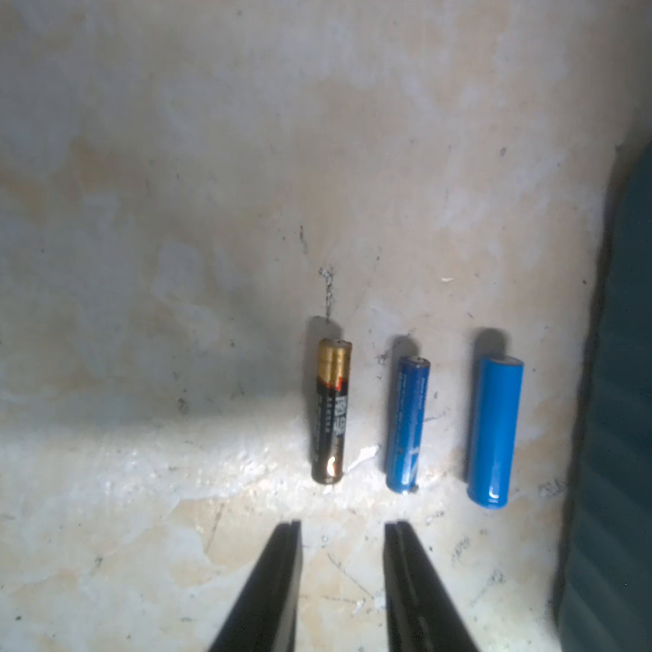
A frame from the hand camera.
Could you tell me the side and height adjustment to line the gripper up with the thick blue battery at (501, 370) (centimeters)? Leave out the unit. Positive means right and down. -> [4.7, -1.7]
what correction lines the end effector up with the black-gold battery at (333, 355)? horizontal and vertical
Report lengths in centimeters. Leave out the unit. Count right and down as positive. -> [-0.7, -2.5]
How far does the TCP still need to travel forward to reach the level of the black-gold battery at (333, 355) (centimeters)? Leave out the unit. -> 3.8
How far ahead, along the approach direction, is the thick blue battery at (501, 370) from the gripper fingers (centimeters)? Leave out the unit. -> 4.4
